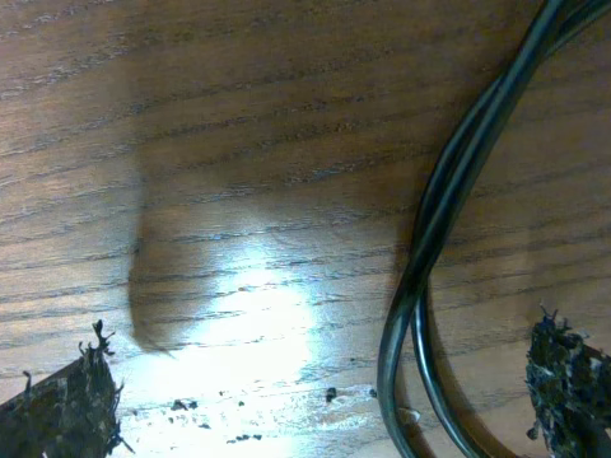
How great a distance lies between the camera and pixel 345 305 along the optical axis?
0.103 metres

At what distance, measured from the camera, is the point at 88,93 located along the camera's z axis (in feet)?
0.289

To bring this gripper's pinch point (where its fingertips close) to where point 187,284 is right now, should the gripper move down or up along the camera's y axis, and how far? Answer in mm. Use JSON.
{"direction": "up", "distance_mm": 21}

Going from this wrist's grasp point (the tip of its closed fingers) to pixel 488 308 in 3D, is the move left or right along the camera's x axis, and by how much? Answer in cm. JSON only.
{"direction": "right", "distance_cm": 4.5}

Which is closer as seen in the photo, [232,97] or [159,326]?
[232,97]

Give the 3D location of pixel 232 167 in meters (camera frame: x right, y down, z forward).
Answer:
(-0.016, -0.014, 0.092)

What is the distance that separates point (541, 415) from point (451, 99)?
7.1 centimetres

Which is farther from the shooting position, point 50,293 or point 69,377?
point 50,293

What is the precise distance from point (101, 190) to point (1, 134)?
0.024 metres

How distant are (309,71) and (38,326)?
96mm

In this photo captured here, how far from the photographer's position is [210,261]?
10.1cm

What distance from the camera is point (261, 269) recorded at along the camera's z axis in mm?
101

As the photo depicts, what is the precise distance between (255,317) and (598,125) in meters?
0.089

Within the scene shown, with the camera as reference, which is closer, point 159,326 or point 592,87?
point 592,87

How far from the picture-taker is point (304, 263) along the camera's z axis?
0.327ft

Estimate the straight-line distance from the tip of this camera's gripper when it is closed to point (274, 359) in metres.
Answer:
0.017

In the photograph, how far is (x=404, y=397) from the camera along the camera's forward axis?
0.367 feet

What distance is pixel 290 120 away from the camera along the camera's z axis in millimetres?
88

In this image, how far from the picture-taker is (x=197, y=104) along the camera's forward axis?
0.088m

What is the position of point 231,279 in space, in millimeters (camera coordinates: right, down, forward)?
(-18, 12, 102)

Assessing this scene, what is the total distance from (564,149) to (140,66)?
9.1cm

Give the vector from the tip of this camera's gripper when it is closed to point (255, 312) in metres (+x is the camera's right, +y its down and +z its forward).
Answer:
(-0.013, -0.013, 0.010)

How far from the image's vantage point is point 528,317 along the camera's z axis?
0.334ft

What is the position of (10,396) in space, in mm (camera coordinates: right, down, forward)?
(-85, 48, 118)
